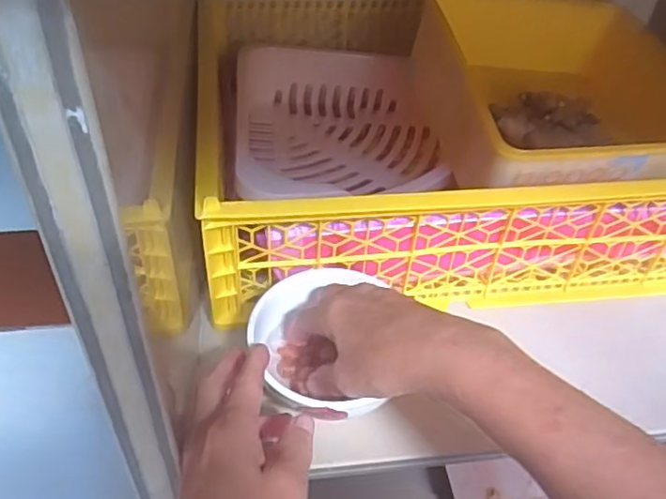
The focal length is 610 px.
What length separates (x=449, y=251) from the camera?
19.01 inches

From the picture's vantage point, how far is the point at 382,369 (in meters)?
0.339

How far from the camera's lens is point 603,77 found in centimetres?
64.4

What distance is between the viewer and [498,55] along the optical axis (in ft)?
2.429

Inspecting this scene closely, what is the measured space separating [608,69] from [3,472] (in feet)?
2.857

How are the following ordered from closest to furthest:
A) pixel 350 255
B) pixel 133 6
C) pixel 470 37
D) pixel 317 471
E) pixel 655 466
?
1. pixel 655 466
2. pixel 317 471
3. pixel 350 255
4. pixel 133 6
5. pixel 470 37

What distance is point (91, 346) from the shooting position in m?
0.252

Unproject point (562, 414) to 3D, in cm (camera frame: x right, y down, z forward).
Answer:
(10.4, 7.5, 27.9)

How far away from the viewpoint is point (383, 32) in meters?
0.703

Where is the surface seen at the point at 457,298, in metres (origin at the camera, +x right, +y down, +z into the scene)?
(0.105, 0.042, 0.519)

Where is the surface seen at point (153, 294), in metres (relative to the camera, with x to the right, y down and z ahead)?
(-0.136, 0.034, 0.465)

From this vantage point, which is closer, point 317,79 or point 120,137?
point 120,137

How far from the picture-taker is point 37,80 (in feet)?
0.556

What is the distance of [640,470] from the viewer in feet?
0.827

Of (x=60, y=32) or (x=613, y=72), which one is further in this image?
(x=613, y=72)

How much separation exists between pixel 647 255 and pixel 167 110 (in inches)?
16.92

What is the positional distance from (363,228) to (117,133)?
0.691ft

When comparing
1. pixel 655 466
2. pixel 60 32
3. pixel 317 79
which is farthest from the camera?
pixel 317 79

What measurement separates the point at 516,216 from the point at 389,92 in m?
0.285

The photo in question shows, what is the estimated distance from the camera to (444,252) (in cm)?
48.3

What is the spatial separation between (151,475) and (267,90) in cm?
45.9

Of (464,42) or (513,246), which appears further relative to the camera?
(464,42)

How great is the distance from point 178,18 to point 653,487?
0.588 metres
